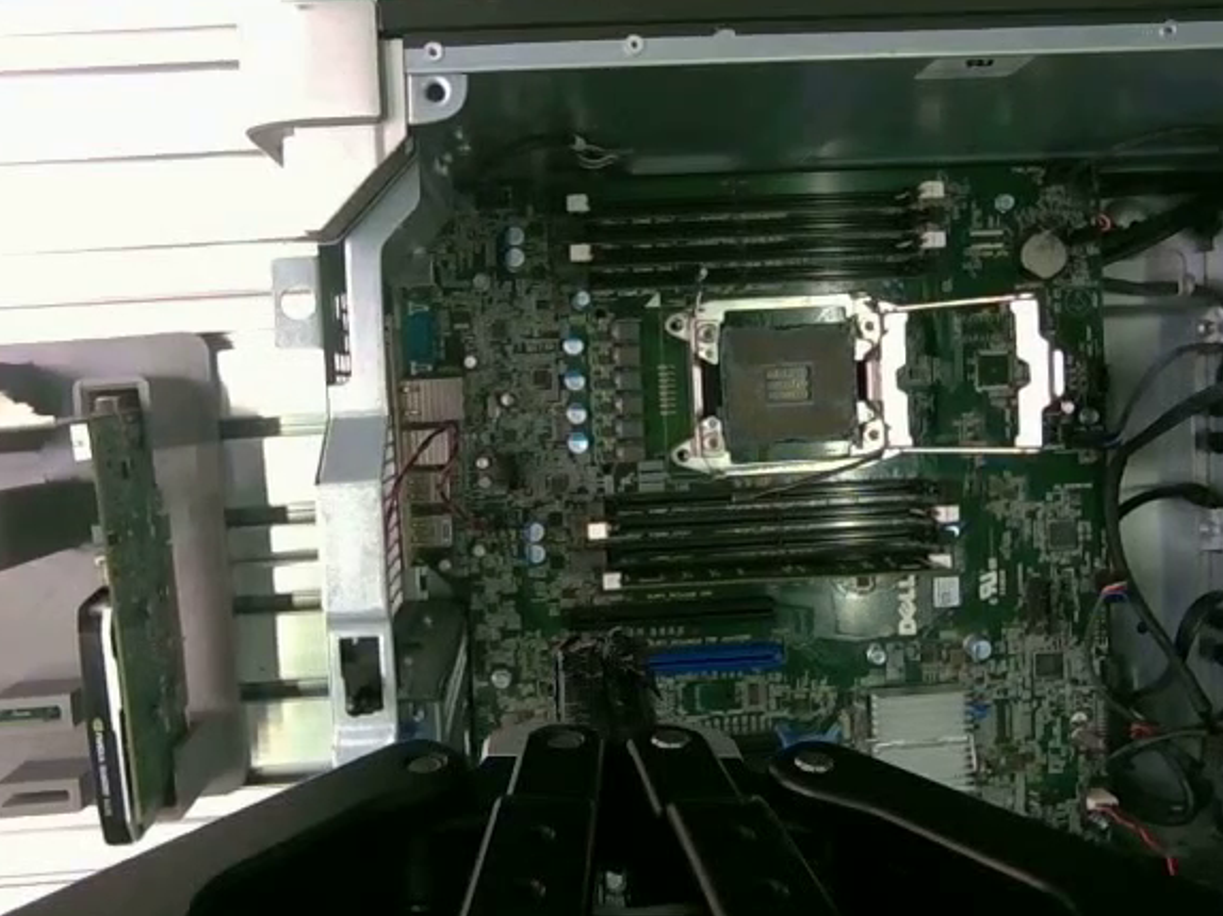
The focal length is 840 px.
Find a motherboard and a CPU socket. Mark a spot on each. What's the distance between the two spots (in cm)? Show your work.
Motherboard: pixel (765, 427), depth ≈ 35.9 cm
CPU socket: pixel (793, 393), depth ≈ 35.9 cm
Difference in the image plane ≈ 1.9 cm
Depth difference = 35.9 - 35.9 = 0.0 cm
Distance = √(difference in the image plane² + depth difference²) = √(1.9² + 0.0²) = 1.9 cm
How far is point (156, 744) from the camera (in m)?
0.316
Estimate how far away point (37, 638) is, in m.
0.370
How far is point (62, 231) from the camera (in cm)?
36.8
